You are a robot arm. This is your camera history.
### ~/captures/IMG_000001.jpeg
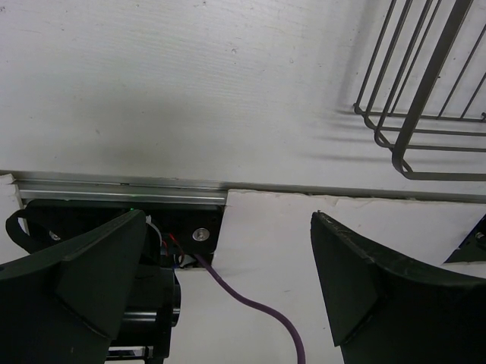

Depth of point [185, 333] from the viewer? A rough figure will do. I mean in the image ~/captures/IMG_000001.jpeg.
Approx. 18 inches.
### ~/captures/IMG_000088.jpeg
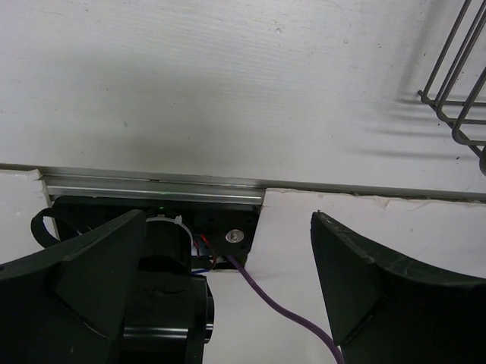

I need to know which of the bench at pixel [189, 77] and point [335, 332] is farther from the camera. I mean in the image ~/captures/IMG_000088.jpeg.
The bench at pixel [189, 77].
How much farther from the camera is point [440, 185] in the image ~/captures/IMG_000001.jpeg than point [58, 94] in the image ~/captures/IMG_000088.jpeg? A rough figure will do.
7 inches.
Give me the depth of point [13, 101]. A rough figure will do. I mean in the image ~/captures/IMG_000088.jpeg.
Approx. 9 inches.
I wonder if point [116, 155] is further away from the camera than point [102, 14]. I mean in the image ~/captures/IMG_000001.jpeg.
Yep.
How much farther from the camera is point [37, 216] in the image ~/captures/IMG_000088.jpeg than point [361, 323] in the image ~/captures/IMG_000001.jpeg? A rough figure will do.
6 inches.
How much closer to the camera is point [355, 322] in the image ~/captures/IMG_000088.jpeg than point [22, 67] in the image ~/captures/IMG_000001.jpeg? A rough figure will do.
5 inches.
